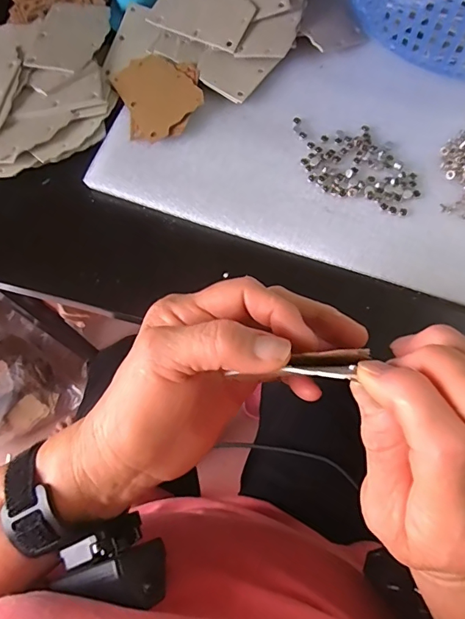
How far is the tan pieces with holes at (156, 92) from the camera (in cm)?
35.1
